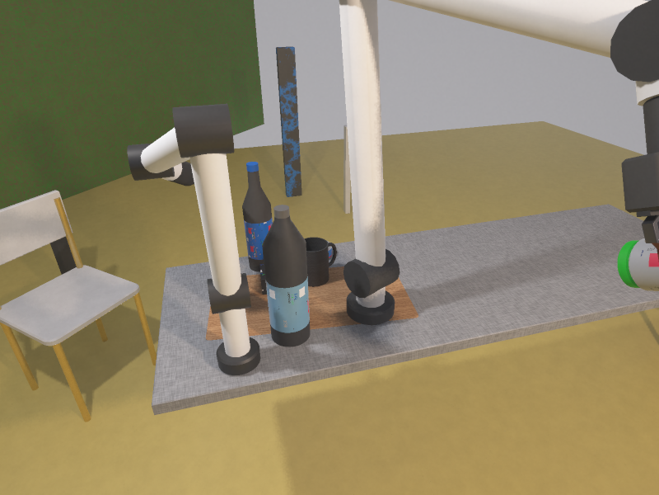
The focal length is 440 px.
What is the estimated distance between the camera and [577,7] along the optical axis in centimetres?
55.1

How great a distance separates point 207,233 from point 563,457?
1.71m

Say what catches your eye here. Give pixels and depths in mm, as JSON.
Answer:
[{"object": "jar", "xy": [639, 265], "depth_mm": 548}, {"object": "bottle", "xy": [287, 280], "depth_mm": 874}, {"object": "mug", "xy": [318, 261], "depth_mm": 1123}]

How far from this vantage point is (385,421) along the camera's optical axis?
187.3 cm

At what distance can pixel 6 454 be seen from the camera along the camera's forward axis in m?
1.76

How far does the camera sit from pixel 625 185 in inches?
20.51

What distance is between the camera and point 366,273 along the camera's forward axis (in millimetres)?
948

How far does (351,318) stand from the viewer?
40.65 inches

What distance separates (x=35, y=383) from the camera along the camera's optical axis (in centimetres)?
204.4

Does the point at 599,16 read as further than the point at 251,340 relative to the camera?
No

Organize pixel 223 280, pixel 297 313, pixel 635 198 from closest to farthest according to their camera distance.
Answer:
1. pixel 635 198
2. pixel 223 280
3. pixel 297 313

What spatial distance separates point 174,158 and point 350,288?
0.49 metres

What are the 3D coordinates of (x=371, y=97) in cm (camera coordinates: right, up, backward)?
(8.0, 28.0, -82.3)

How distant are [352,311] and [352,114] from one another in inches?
17.38

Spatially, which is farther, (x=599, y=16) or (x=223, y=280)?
(x=223, y=280)

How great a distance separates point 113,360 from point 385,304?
1766 millimetres

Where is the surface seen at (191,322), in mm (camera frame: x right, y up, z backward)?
(-326, -178, -1035)

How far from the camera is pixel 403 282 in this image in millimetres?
1170
